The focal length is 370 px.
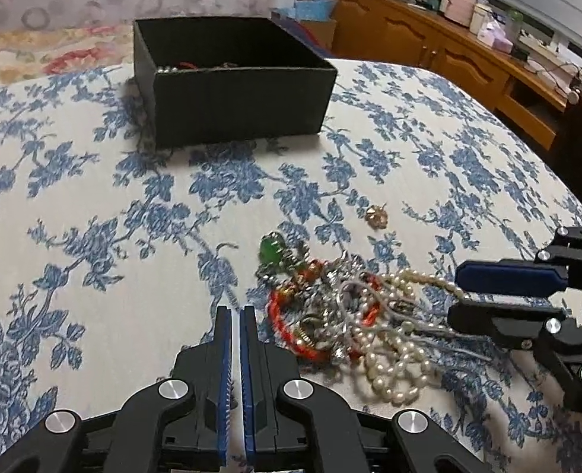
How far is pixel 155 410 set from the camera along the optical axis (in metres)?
0.071

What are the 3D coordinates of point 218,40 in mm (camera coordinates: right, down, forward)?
(-63, -182, 298)

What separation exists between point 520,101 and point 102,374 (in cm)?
150.6

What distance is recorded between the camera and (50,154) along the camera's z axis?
0.201m

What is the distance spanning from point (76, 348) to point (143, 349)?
0.030 metres

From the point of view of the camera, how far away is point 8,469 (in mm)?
43

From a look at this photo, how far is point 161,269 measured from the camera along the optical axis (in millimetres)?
167

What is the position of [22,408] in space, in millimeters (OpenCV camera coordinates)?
(-104, 71, 105)

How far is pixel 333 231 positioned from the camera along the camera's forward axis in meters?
0.212

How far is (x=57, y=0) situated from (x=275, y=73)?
1.993m

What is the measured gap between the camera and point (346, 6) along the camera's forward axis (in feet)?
5.535

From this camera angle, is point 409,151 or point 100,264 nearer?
point 100,264

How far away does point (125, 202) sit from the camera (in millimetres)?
190

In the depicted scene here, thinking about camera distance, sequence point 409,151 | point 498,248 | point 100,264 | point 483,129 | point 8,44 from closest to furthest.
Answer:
point 100,264 < point 498,248 < point 409,151 < point 483,129 < point 8,44

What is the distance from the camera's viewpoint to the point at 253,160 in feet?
0.785

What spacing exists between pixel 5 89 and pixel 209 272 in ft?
0.924

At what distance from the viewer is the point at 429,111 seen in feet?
1.223

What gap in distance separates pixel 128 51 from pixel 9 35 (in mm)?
519

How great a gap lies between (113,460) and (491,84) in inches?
60.42

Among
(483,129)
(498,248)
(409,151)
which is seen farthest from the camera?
(483,129)

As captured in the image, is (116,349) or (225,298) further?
(225,298)

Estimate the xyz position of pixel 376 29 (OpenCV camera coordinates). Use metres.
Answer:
(0.460, -1.015, 1.585)

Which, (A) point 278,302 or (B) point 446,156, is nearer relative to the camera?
(A) point 278,302
